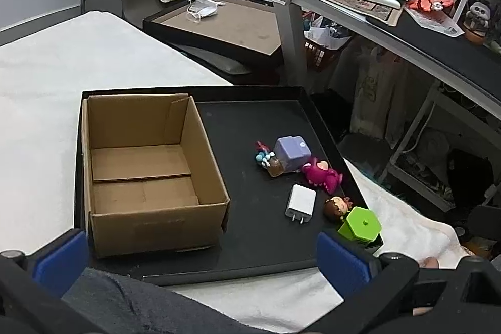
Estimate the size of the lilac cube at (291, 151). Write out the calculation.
Real size ~ 5.5 cm
Endpoints: (283, 137), (301, 167)
Apparent size = sqrt((301 - 283)**2 + (167 - 137)**2) = 35 px
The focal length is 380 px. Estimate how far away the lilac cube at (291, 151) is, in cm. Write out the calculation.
Depth = focal length * real size / apparent size = 380 * 5.5 / 35 = 59.7 cm
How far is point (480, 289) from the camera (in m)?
0.07
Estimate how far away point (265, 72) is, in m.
0.89
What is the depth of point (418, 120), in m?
0.84
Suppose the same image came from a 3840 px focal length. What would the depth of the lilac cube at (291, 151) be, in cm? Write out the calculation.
Depth = focal length * real size / apparent size = 3840 * 5.5 / 35 = 603.4 cm
